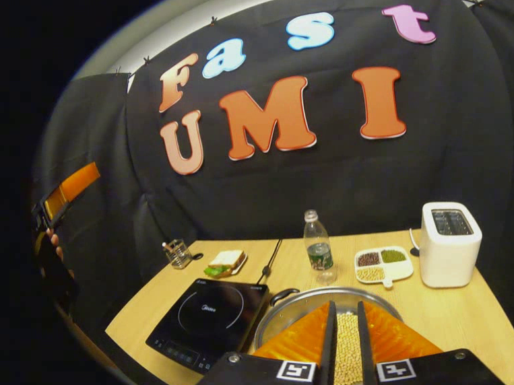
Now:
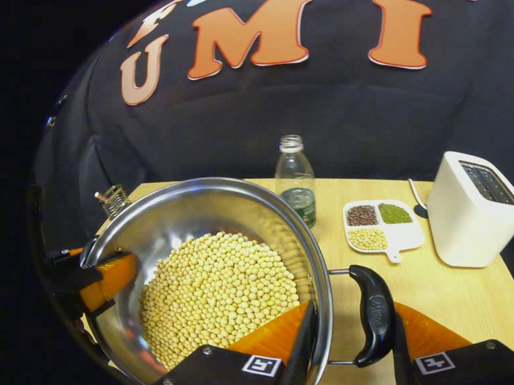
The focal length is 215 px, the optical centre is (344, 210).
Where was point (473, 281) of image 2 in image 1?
[453, 297]
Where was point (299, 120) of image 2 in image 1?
[318, 192]
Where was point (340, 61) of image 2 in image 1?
[340, 143]
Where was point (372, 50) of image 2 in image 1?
[362, 127]
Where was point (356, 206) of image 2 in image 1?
[364, 254]
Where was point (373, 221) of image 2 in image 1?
[376, 262]
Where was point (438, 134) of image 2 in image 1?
[427, 187]
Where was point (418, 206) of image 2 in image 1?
[413, 248]
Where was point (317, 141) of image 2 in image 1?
[334, 207]
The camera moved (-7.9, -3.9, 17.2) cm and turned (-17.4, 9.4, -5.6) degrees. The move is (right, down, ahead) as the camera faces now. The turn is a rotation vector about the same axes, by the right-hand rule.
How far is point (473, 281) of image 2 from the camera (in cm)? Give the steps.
Match in image 1: (453, 297)
Lens distortion: too large to triangulate
Estimated depth ≈ 32.3 cm
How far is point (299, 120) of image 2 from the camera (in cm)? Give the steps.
Match in image 1: (318, 192)
Lens distortion: too large to triangulate
Estimated depth ≈ 56.8 cm
